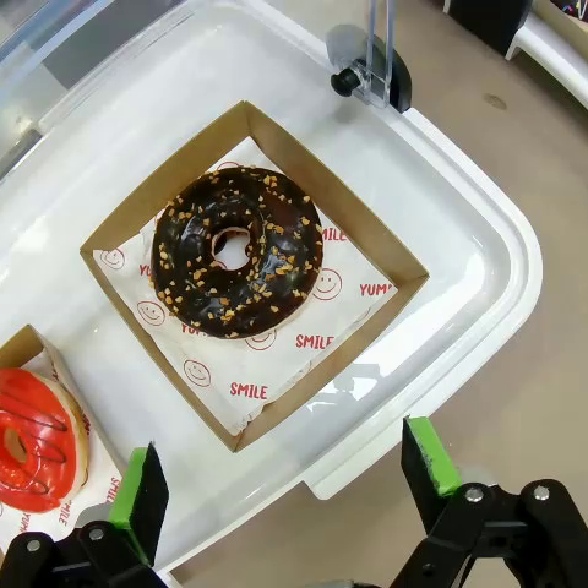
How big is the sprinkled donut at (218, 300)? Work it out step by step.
Real size ~ 8.8 cm
Edges: (237, 168), (237, 337)
Size in pixels = 337 - 168 = 169 px
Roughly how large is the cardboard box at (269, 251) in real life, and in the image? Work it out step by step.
Real size ~ 13.3 cm
Edges: (151, 357), (344, 185)
Size in pixels = sqrt((344 - 151)**2 + (357 - 185)**2) = 259 px
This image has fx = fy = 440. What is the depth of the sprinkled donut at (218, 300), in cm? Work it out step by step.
Depth = focal length * real size / size in pixels = 440 * 8.8 / 169 = 22.9 cm
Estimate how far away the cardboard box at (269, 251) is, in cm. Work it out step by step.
Depth = focal length * real size / size in pixels = 440 * 13.3 / 259 = 22.6 cm
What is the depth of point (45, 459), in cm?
21.5
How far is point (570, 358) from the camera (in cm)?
21.9
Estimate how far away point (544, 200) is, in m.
0.234
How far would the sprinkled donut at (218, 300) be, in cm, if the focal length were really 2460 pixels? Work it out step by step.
Depth = focal length * real size / size in pixels = 2460 * 8.8 / 169 = 128.1 cm
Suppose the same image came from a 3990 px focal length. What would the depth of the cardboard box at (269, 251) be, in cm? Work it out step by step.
Depth = focal length * real size / size in pixels = 3990 * 13.3 / 259 = 204.9 cm
